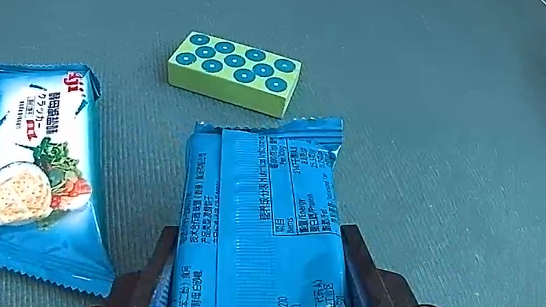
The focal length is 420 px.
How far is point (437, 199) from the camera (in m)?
0.179
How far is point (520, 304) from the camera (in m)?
0.144
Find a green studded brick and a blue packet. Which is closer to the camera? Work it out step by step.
Green studded brick: pixel (244, 75), depth ≈ 19.6 cm
Blue packet: pixel (41, 163), depth ≈ 14.1 cm
Compare the depths: 14.1 < 19.6
Closer to the camera: blue packet
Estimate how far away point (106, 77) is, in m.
0.207
